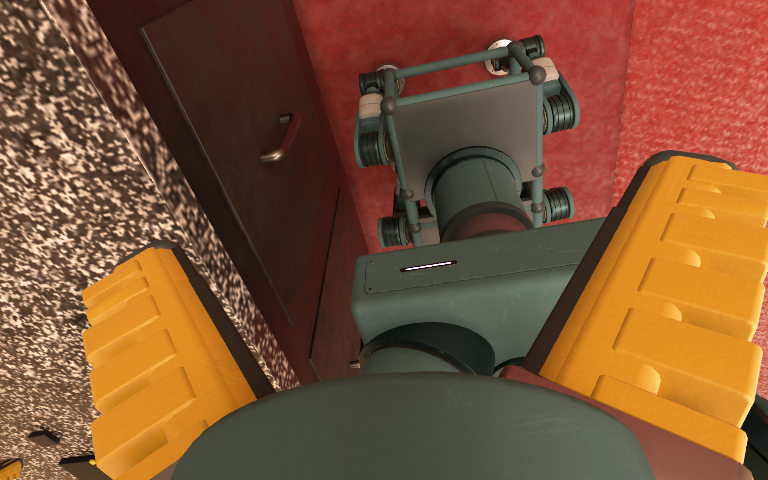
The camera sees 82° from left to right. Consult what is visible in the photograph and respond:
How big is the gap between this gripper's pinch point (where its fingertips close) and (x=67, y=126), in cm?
40.1

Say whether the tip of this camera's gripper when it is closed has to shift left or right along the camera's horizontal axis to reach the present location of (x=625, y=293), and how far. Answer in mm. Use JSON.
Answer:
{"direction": "right", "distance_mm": 33}

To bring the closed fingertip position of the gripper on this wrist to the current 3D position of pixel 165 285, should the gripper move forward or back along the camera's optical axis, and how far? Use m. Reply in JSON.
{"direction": "back", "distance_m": 0.020}

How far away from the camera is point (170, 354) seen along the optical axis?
0.261 feet

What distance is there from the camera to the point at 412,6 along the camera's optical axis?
1150mm

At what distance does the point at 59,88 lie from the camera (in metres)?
0.365

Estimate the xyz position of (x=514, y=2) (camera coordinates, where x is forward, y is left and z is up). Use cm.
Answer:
(114.2, -33.7, 61.3)

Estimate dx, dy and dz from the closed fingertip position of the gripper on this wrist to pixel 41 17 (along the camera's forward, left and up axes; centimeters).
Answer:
(21.4, 26.3, 16.9)

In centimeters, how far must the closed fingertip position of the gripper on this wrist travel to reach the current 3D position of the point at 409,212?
83.3

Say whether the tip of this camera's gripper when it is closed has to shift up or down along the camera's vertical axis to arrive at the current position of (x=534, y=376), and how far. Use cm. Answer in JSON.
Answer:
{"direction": "down", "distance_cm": 1.7}

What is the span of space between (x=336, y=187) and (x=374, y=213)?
31.8 cm

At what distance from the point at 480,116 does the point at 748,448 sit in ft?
2.008

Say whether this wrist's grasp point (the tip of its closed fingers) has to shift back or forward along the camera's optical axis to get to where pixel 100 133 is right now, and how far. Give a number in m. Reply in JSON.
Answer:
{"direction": "forward", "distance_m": 0.271}

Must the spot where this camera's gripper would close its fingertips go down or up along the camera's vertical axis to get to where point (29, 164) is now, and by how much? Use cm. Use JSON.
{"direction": "up", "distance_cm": 7.1}

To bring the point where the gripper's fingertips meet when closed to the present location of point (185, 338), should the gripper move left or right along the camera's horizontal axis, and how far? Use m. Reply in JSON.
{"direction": "left", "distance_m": 0.042}

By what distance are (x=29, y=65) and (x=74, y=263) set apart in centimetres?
21.7

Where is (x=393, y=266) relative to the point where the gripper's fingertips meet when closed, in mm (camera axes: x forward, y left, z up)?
(421, -6, -31)

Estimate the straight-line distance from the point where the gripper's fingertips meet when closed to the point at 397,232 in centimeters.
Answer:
94.3

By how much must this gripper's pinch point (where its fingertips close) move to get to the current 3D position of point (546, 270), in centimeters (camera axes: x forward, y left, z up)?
(36.4, -17.2, -3.2)

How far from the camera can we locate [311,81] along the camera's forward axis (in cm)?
116.7
